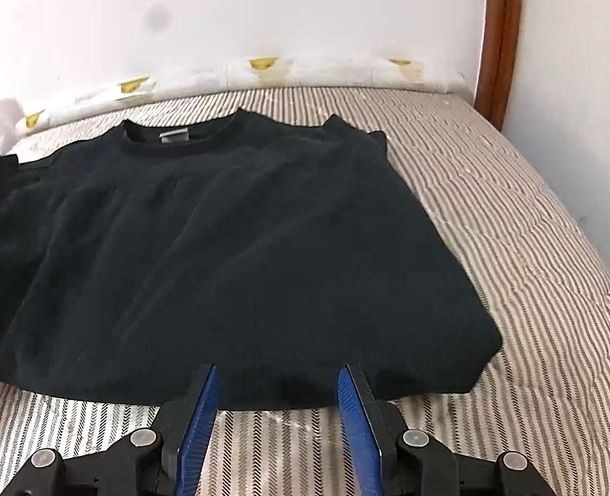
Say the depth of the surface at [404, 103]. 20.2 in
I'm wondering how far the surface at [160, 46] is from the surface at [440, 75]. 20.1 in
Where in the image do you see the mattress, and how far from the camera (in inches)? [524, 296], 9.3 in
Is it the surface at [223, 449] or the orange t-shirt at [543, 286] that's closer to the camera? I can't find the orange t-shirt in this picture.
